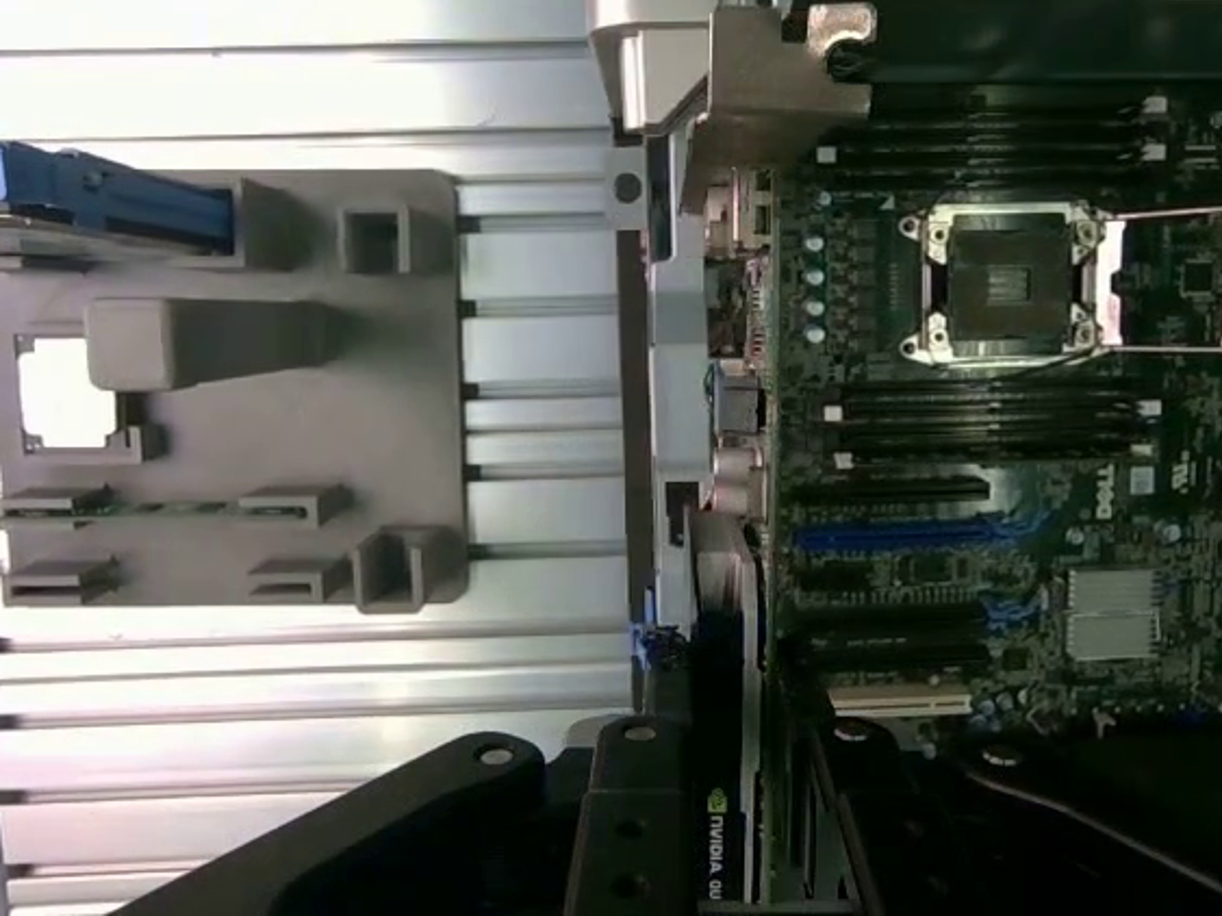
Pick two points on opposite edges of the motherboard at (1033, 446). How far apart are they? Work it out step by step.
Physical span: about 30.6 cm
Endpoints: (1033, 90), (1033, 728)
Apparent span = 728 - 90 = 638 px
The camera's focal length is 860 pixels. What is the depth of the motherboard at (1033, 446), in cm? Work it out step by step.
Distance = focal length * physical span / apparent span = 860 * 30.6 / 638 = 41.2 cm
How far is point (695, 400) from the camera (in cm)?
24.7
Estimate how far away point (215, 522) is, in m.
0.39
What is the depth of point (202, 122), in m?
0.40
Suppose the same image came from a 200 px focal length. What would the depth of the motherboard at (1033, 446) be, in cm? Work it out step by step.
Distance = focal length * physical span / apparent span = 200 * 30.6 / 638 = 9.6 cm
